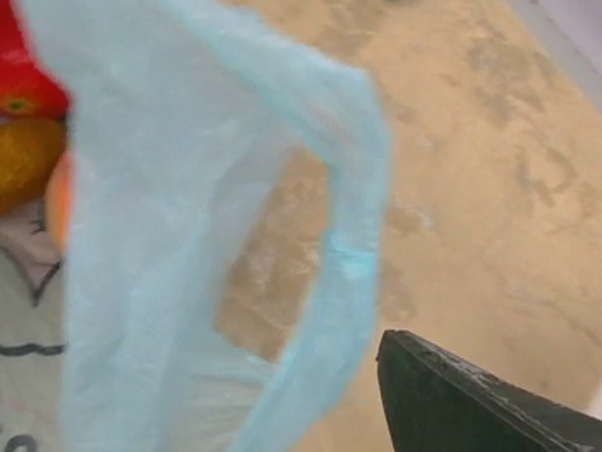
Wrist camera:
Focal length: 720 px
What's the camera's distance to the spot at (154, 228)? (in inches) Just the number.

9.2

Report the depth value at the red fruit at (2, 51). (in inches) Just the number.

13.3

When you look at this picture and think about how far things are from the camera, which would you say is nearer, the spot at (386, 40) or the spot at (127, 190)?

spot at (127, 190)

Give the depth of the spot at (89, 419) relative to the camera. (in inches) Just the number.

9.6

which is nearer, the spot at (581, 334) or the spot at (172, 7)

spot at (172, 7)

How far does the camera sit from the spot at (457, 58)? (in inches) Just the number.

18.9

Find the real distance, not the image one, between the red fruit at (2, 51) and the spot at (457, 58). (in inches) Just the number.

11.2

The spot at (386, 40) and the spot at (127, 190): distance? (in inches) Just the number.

11.3

